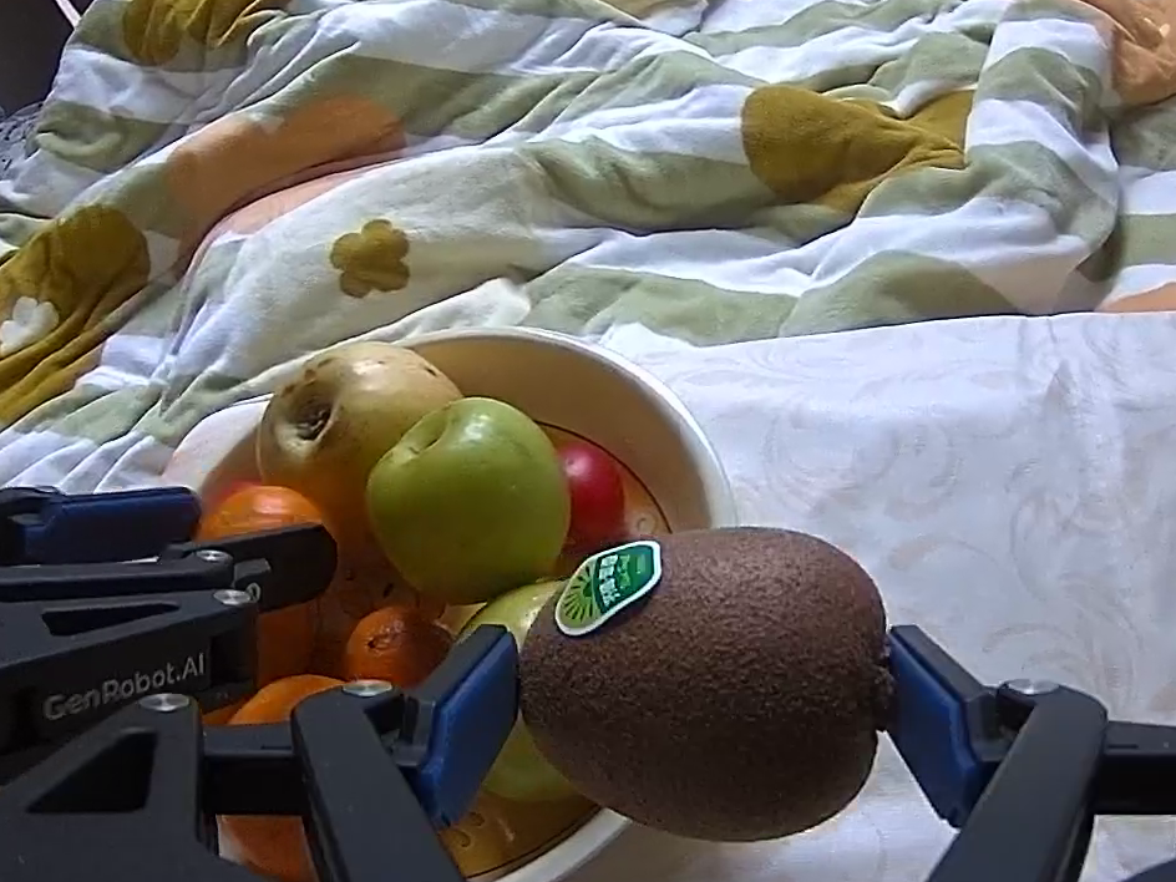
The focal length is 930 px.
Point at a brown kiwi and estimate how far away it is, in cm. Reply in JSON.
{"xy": [725, 711], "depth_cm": 11.9}
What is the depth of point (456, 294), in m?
0.672
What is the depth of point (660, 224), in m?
0.675
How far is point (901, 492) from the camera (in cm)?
27.2
